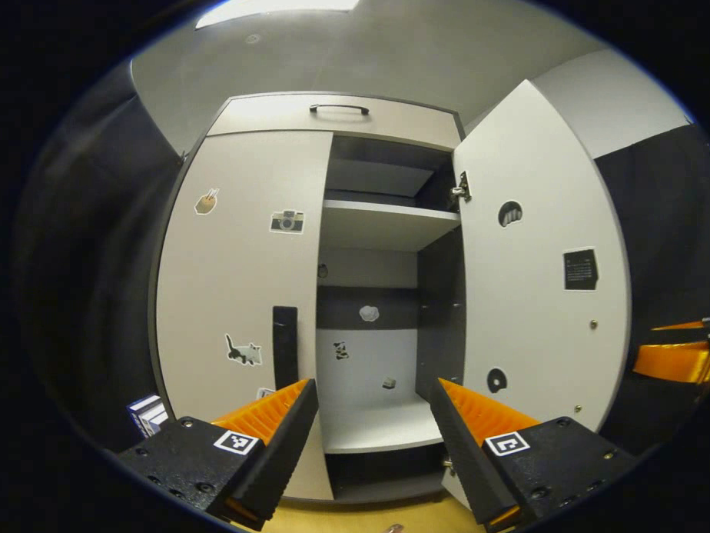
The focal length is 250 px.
Using depth, how far is the surface at x=494, y=329 from the black handle at x=339, y=108?
(a) 2.023 m
(b) 1.028 m
(c) 0.522 m
(d) 0.265 m
c
If you stretched a string from the surface at x=274, y=241 straight to the surface at x=187, y=392, how long would it be?
(a) 0.296 m
(b) 0.433 m
a
If I'm looking through this camera, how far away is the surface at x=187, y=392?
(a) 0.258 m
(b) 1.207 m
(c) 0.558 m
(d) 0.119 m
a
The surface at x=325, y=240 is how far from the camera?
(a) 1.159 m
(b) 0.592 m
b
The surface at x=210, y=309 — depth?
(a) 0.747 m
(b) 0.293 m
(c) 1.193 m
(d) 0.468 m
b
Tell me how far into the scene the black handle at x=339, y=108 sits, measured from the camera.
(a) 0.397 m
(b) 0.682 m
(c) 1.172 m
a
